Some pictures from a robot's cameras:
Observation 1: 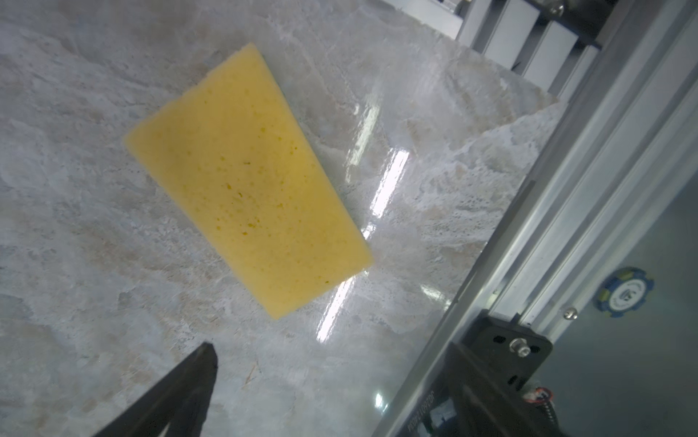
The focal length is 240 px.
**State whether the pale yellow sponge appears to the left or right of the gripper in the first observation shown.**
left

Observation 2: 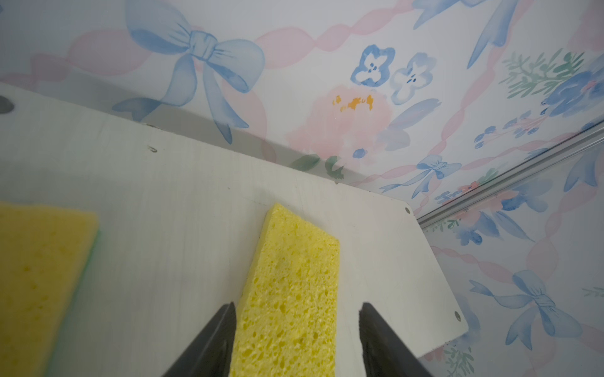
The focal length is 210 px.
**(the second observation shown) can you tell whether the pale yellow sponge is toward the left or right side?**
left

